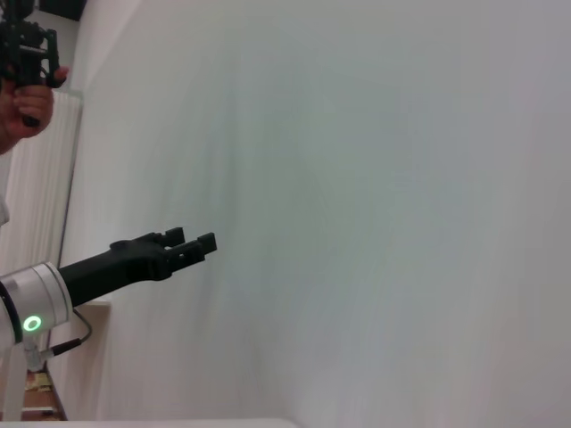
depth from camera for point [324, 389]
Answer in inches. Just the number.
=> 15.0
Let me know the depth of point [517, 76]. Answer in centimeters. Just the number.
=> 28.9
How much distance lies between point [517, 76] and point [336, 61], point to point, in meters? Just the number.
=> 0.162
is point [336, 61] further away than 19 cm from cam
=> yes
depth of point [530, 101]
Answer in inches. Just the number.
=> 11.1
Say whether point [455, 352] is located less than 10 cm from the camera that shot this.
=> no
